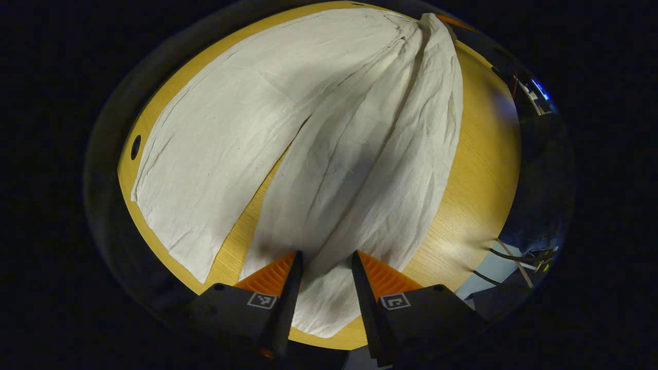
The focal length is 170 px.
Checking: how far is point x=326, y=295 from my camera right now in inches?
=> Approx. 4.9 inches.
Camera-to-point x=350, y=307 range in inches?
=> Approx. 4.7 inches.
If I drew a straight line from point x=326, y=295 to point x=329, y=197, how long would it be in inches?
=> Approx. 4.2 inches.
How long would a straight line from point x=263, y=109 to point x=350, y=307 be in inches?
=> Approx. 9.2 inches.
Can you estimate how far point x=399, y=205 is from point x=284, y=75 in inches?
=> Approx. 7.2 inches.
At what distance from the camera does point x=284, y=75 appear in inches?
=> Approx. 5.2 inches.
